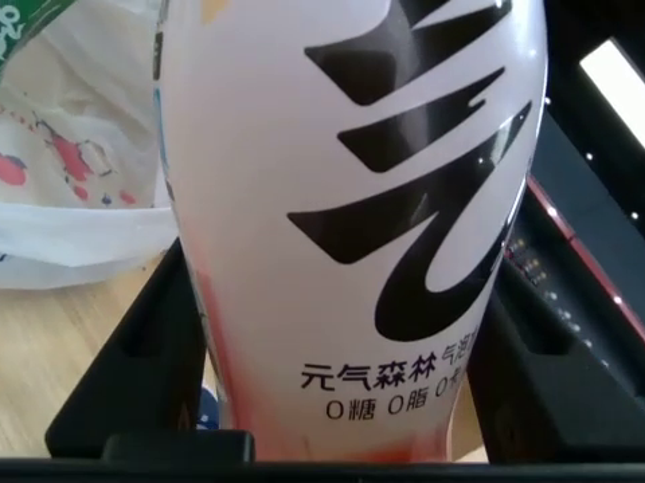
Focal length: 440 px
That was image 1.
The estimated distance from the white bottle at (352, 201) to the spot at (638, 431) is 0.056 m.
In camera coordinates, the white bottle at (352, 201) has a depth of 0.059 m.
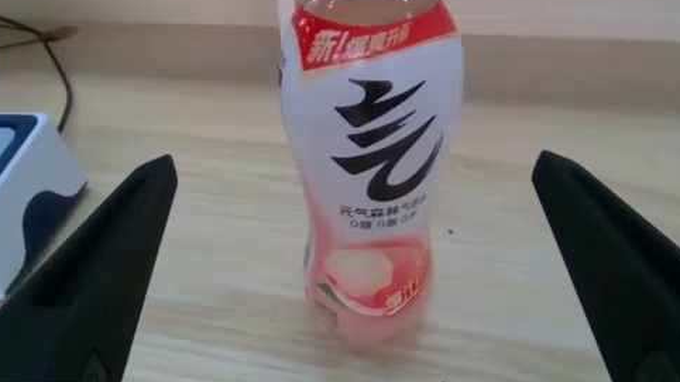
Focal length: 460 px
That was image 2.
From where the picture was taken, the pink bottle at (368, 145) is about 0.146 m away.
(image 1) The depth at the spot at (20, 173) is 0.275 m.
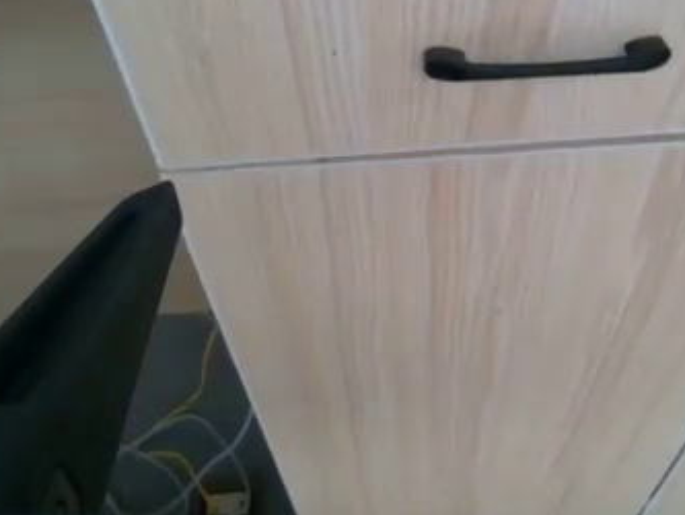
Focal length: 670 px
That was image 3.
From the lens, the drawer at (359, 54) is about 0.363 m away.
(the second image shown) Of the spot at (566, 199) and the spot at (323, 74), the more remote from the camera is the spot at (323, 74).
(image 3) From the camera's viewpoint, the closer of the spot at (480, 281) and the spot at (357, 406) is the spot at (480, 281).
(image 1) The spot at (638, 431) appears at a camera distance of 0.068 m.
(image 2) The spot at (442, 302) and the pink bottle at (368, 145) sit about 0.150 m from each other.
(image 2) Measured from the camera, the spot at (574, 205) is 0.102 m away.
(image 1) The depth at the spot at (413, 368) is 0.074 m.
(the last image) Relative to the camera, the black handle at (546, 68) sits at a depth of 0.360 m.
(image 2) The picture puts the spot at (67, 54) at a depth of 0.531 m.
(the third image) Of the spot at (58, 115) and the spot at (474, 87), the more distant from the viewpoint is the spot at (58, 115).
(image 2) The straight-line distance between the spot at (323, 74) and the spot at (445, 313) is 0.173 m.
